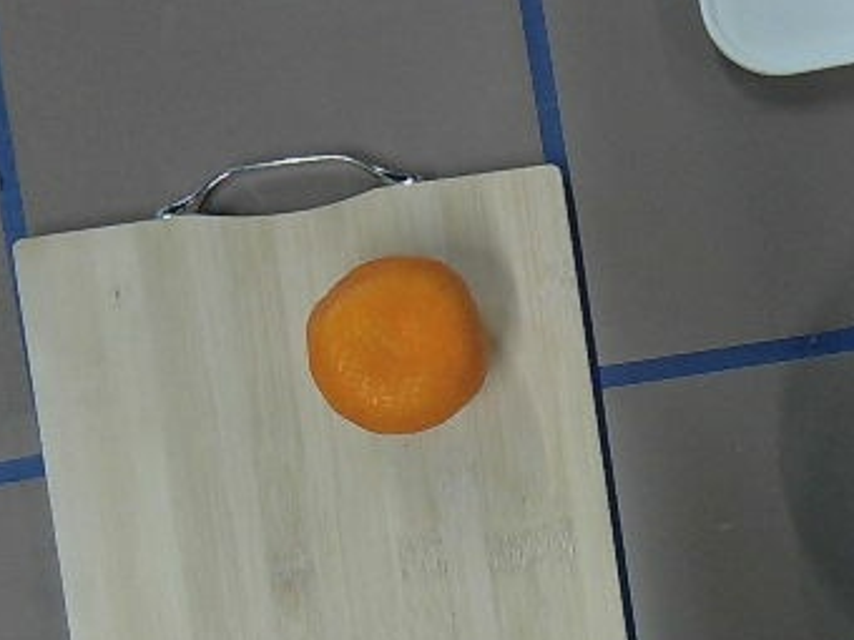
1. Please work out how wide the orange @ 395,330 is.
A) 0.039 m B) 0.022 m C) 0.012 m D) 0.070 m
D
